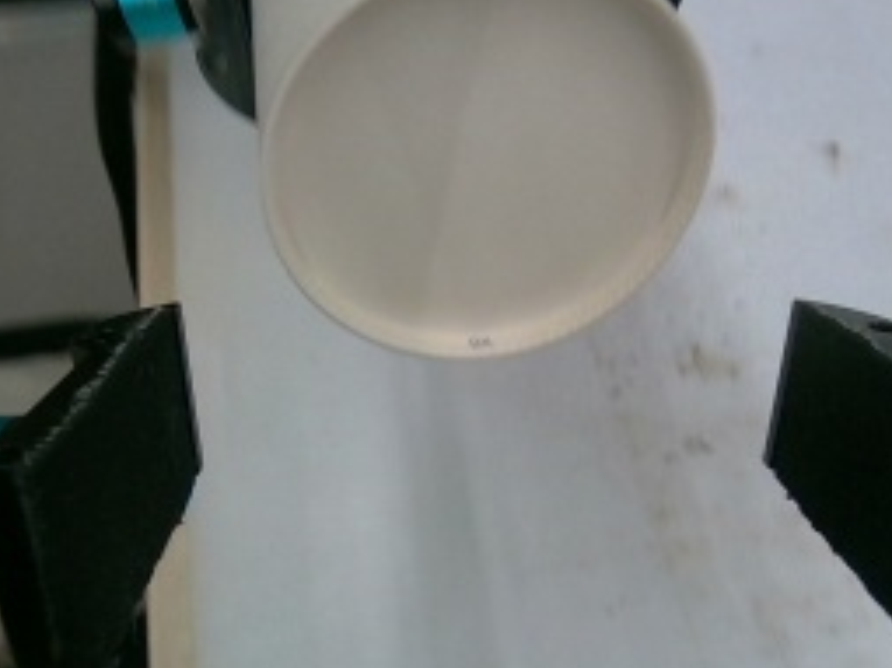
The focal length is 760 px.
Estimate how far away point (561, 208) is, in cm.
12.1
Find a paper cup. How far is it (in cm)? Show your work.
Location: (487, 96)
Edge pixels: (264, 162), (708, 162)
Apparent size = 708 - 264 = 444 px
Real size ≈ 6.7 cm
Distance = focal length * real size / apparent size = 760 * 6.7 / 444 = 11.5 cm
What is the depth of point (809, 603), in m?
0.220
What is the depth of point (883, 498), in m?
0.085
